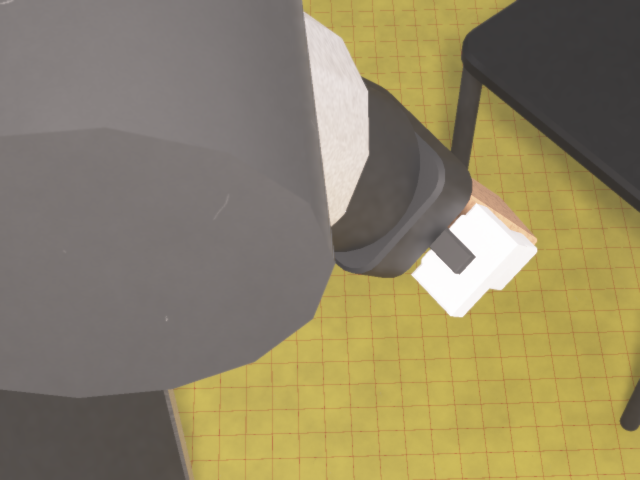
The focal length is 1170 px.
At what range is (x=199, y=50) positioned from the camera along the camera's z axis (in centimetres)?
21.9

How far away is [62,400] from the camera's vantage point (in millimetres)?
615

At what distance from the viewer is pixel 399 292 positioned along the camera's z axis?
179.3 centimetres

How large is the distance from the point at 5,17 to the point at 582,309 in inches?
64.29

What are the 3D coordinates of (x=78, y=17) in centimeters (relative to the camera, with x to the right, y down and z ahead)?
(-4.4, -4.0, 21.4)

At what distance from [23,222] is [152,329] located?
0.048 metres

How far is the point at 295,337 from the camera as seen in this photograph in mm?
1750

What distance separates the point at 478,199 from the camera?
0.466 meters

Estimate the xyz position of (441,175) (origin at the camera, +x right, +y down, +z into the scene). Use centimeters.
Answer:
(3.9, -2.1, 37.4)

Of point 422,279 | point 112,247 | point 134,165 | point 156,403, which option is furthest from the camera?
point 156,403

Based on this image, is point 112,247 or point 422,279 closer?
point 112,247

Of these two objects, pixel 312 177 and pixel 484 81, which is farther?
pixel 484 81

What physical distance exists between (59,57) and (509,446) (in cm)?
151.1

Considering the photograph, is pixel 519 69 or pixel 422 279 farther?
pixel 519 69

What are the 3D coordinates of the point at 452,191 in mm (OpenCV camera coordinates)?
(43, -16, 383)

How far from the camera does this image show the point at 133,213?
0.723 ft

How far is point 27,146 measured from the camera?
0.661ft

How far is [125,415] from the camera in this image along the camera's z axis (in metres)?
0.827

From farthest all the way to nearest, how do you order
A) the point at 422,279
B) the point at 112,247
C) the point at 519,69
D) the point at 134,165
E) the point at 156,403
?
1. the point at 519,69
2. the point at 156,403
3. the point at 422,279
4. the point at 112,247
5. the point at 134,165

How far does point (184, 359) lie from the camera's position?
0.269 meters

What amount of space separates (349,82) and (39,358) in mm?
107

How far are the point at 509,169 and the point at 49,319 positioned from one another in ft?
5.644

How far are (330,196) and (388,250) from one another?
0.080 m
